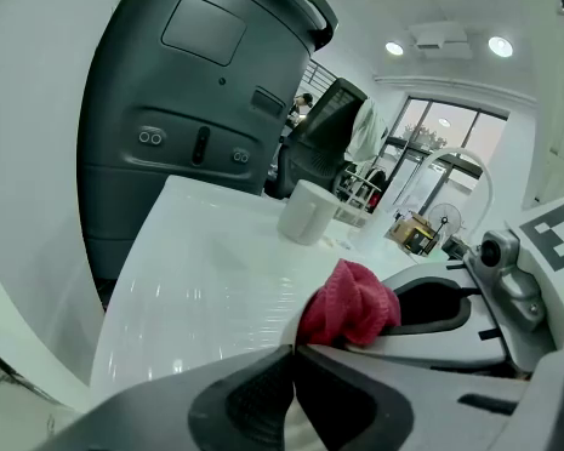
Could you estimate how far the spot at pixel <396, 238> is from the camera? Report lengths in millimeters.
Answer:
3539mm
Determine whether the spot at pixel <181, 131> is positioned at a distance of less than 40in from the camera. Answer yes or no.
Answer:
Yes
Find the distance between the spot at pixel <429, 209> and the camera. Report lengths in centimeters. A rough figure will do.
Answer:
391cm
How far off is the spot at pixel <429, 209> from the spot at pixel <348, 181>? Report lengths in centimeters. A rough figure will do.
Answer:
236cm
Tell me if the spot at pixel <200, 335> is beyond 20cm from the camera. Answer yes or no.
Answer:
No
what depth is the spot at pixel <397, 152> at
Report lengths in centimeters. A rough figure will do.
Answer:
498cm
